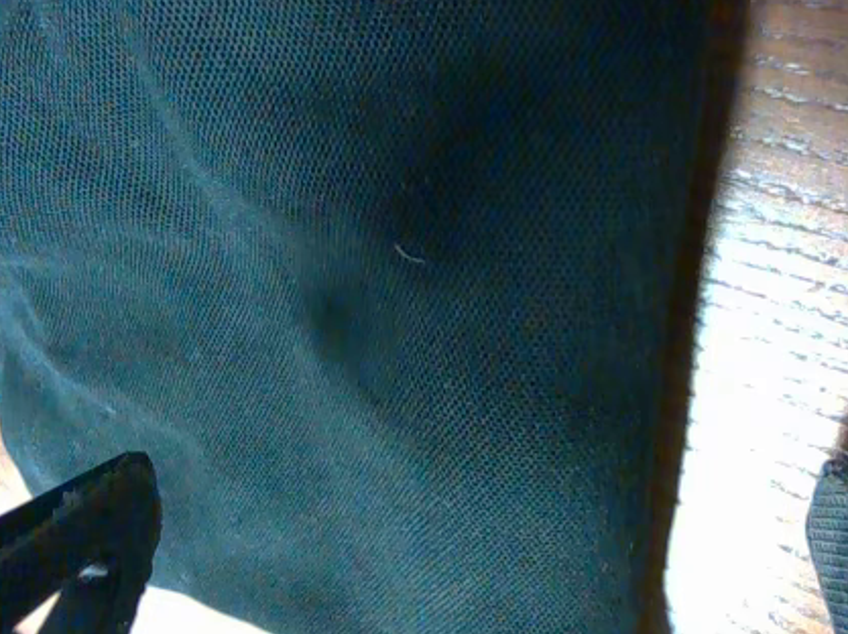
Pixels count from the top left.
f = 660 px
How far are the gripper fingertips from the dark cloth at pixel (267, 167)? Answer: It measures 5.8 centimeters.
